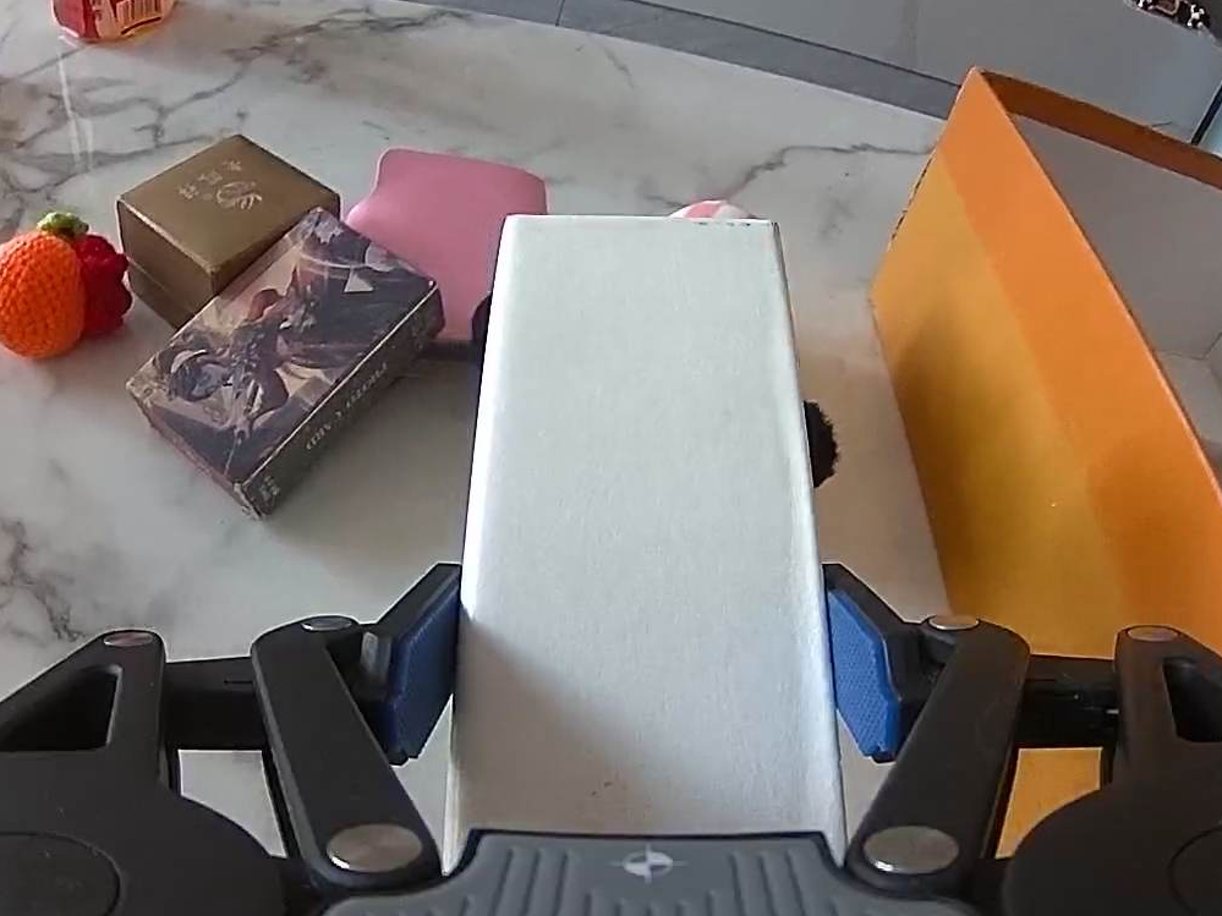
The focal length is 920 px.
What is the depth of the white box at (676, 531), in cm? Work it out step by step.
Physical size ≈ 5.2 cm
Edge pixels: (467, 527), (815, 535)
Size in the image = √((815 − 467)² + (535 − 527)²) = 348 px
Depth = focal length × physical size ÷ size in the image = 920 × 5.2 ÷ 348 = 13.7 cm
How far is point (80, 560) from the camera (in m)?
0.216
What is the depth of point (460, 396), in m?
0.294
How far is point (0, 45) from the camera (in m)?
0.390
